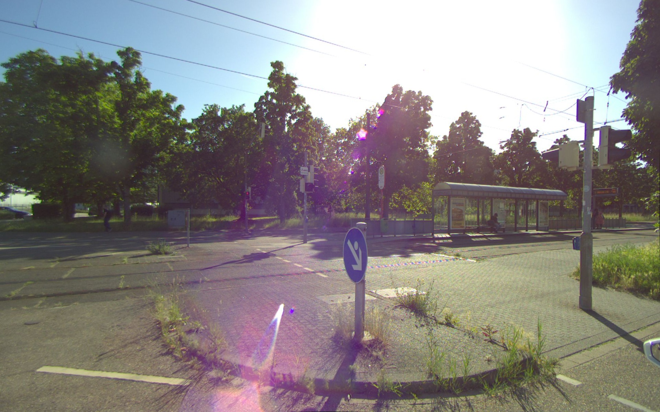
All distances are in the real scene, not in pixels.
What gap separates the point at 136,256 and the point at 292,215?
25.3 metres

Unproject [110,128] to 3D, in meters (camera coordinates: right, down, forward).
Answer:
(-16.27, -5.62, 24.81)

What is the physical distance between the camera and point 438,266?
8624 mm

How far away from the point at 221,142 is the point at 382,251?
2449 cm

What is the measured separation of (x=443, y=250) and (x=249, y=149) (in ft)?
64.1

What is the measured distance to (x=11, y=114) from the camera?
74.4 ft

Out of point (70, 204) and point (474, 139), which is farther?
point (474, 139)

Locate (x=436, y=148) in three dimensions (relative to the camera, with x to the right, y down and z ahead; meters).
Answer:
(12.58, -6.96, 40.95)

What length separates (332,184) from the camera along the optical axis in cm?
4973

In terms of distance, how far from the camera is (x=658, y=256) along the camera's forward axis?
751 cm

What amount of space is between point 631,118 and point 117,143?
25323 millimetres

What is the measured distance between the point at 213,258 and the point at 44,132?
2075 centimetres

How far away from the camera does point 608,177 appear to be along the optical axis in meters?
57.3

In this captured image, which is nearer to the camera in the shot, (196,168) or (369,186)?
(196,168)

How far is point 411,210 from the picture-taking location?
4967 cm

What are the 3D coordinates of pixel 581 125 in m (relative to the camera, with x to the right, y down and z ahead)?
(4.01, -1.28, 5.45)

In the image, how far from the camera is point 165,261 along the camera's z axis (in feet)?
29.7

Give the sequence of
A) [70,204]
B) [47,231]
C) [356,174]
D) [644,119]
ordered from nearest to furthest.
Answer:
[644,119], [47,231], [70,204], [356,174]

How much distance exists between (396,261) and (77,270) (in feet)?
25.5

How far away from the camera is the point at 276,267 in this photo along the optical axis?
27.2 ft

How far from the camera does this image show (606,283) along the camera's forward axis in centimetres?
707

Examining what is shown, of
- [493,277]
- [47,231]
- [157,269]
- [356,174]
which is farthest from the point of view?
[356,174]

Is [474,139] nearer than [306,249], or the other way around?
[306,249]
